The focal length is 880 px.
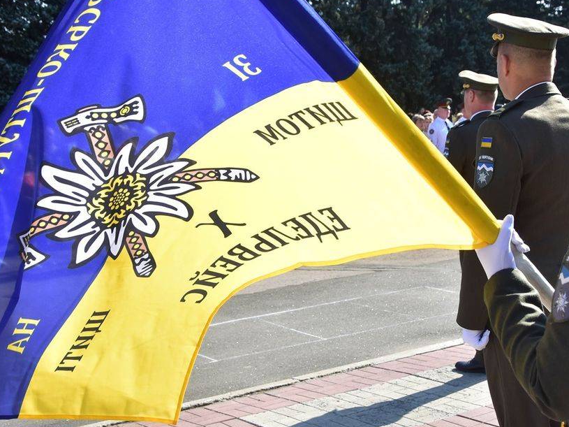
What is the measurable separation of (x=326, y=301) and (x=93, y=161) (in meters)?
8.16

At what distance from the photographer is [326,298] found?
34.6ft

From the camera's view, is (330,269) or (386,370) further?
(330,269)

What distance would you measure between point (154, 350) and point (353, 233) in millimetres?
583

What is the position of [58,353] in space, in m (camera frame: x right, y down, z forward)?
(-0.57, 0.35, 2.28)

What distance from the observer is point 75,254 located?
7.56 ft

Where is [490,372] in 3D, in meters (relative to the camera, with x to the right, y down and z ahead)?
(0.86, 0.66, 3.63)

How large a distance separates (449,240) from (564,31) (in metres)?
2.34

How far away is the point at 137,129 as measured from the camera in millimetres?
2363

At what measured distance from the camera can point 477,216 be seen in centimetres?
228

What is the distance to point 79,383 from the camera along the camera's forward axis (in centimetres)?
226

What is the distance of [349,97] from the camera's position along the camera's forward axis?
2.36 metres

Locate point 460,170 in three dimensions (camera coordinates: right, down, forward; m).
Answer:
(1.39, -0.34, 6.88)

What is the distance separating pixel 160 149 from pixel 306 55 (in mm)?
465

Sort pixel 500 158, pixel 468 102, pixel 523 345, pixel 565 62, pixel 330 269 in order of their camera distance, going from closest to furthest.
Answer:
pixel 523 345 → pixel 500 158 → pixel 468 102 → pixel 330 269 → pixel 565 62

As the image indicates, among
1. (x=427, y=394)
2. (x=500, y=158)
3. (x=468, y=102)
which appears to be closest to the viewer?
(x=500, y=158)

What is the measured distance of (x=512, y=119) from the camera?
12.6 feet

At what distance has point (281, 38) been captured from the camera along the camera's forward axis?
2.39 meters

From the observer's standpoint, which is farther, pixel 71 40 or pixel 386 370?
pixel 386 370

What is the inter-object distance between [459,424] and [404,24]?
39439 mm

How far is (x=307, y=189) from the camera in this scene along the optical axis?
2.34 meters

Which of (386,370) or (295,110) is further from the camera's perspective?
(386,370)

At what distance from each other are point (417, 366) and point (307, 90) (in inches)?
200
